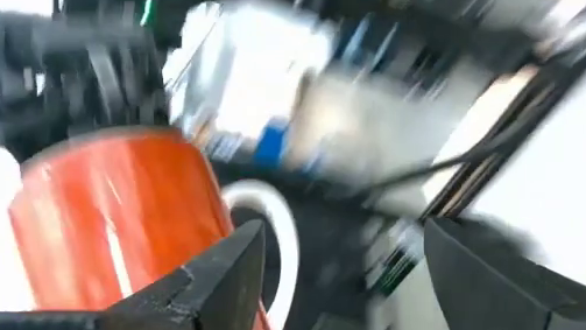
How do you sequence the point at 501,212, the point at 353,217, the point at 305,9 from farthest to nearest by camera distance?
1. the point at 353,217
2. the point at 501,212
3. the point at 305,9

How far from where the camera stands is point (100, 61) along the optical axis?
0.680ft

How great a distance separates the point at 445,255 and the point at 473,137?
706 mm

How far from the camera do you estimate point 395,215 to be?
2.388 ft

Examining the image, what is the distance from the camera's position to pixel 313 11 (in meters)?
0.497

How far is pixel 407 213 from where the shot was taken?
0.734 m

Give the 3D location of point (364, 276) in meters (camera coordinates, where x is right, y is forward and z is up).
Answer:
(0.176, 0.920, -0.277)

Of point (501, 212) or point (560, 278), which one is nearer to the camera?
point (560, 278)

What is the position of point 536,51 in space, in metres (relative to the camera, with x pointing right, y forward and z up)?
(0.351, 0.527, 0.163)

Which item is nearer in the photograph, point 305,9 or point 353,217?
point 305,9

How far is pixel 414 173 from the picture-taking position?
0.673 meters

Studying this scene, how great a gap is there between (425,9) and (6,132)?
485 mm

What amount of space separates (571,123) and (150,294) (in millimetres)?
614

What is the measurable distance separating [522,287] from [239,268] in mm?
53

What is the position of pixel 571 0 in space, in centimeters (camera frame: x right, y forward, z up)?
(42.2, 55.2, 24.9)

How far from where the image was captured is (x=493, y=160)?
63.6 cm

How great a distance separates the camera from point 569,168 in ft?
1.621

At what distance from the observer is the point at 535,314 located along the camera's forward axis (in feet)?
0.193

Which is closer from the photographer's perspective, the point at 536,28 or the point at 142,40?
the point at 142,40

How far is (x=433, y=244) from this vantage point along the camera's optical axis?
0.096 m

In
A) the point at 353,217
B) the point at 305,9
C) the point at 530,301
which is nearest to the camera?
the point at 530,301

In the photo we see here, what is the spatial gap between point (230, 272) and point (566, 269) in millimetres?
535

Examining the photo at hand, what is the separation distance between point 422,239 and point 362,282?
25.3cm
